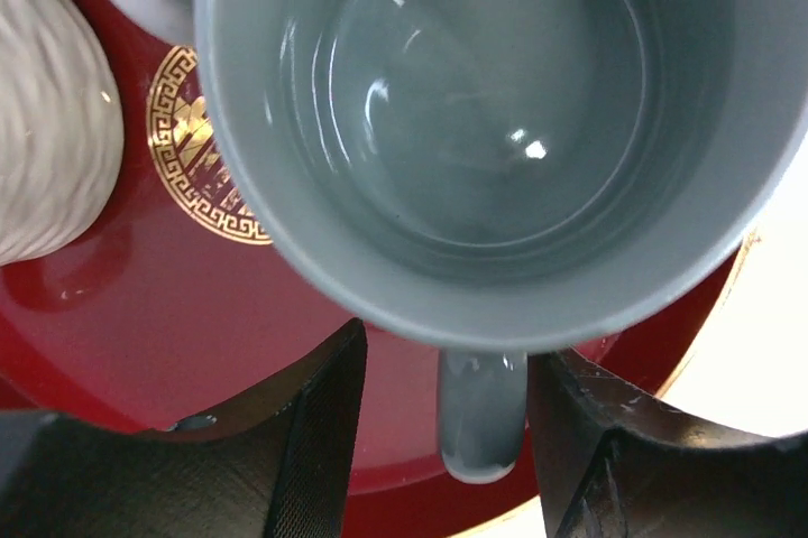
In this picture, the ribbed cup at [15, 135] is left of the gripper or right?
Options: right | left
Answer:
left
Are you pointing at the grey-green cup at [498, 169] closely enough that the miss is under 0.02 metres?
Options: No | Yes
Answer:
No
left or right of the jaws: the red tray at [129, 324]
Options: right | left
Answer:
left
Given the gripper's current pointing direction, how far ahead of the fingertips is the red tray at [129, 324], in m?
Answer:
0.017 metres
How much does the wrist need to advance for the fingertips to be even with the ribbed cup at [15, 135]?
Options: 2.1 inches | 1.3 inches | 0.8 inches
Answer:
0.8 inches
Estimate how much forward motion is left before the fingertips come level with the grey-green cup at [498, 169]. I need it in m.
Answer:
0.009 metres
